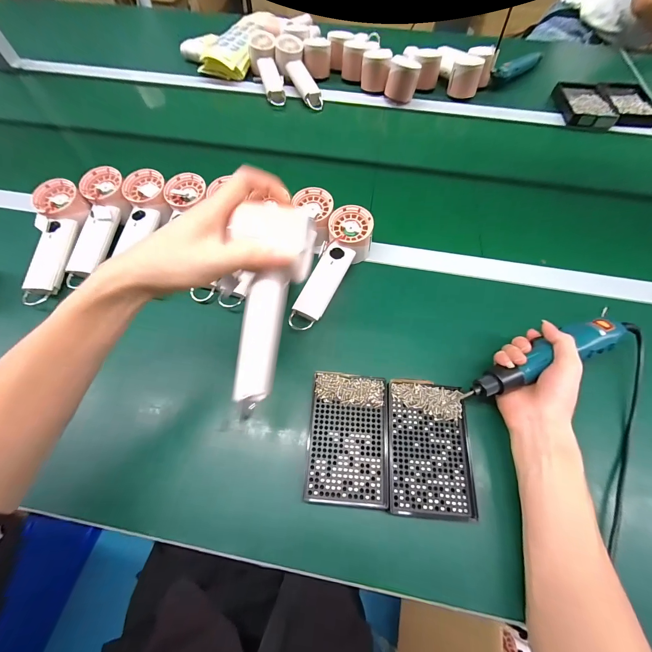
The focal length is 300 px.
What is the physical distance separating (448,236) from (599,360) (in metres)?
0.298

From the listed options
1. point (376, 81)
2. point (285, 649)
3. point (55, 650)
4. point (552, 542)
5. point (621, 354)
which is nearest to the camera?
point (552, 542)

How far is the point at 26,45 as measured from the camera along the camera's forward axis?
1049 millimetres

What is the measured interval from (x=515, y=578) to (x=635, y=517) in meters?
0.152

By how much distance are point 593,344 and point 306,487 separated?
1.167 feet

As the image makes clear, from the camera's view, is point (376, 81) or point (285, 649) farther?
point (376, 81)

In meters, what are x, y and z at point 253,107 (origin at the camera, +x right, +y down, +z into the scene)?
(-0.176, -0.529, 0.720)

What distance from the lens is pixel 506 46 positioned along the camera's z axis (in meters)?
1.034

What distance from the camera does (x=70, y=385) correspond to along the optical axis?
0.245 meters

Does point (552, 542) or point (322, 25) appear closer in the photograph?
point (552, 542)

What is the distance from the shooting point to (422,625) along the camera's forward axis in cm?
64.8

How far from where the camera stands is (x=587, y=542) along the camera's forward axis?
25.8 centimetres

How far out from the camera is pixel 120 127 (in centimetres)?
92.1

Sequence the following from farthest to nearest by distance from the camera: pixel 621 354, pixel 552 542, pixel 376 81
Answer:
pixel 376 81
pixel 621 354
pixel 552 542

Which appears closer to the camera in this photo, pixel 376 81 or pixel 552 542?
pixel 552 542

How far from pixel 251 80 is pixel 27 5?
3.310ft

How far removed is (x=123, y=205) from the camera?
1.547ft

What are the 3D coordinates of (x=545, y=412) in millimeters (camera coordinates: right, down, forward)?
(219, 87, 298)

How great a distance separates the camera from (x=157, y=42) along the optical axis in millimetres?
1283

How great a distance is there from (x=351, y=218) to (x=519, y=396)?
312mm

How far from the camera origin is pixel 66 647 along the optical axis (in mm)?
829

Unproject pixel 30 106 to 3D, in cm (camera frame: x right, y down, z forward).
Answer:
(-84.0, -62.5, 84.8)

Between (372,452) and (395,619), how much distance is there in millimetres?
671
